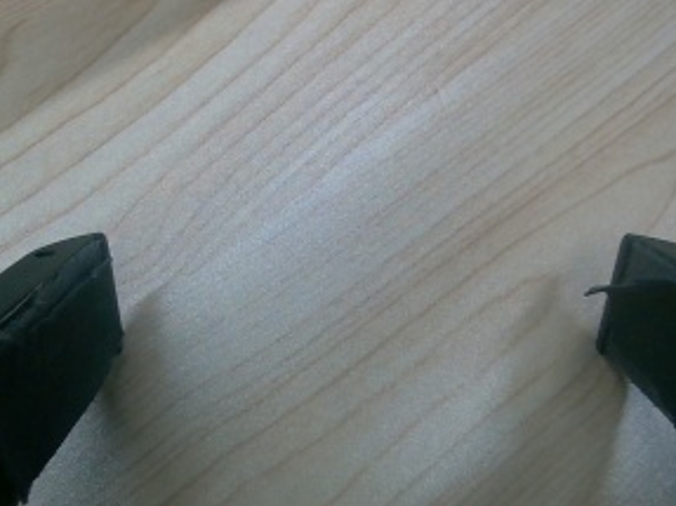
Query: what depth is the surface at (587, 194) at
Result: In this image, the depth of the surface at (587, 194) is roughly 11.2 cm.
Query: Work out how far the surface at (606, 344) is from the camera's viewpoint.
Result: The surface at (606, 344) is at a depth of 9.6 cm.
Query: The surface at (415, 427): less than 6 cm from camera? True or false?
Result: false
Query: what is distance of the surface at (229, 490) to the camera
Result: The surface at (229, 490) is at a depth of 8.6 cm.
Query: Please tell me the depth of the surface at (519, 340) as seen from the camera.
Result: In this image, the depth of the surface at (519, 340) is roughly 9.8 cm.
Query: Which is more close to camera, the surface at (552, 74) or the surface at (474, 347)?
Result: Of the two, the surface at (552, 74) and the surface at (474, 347), the one nearest the camera is the surface at (474, 347).
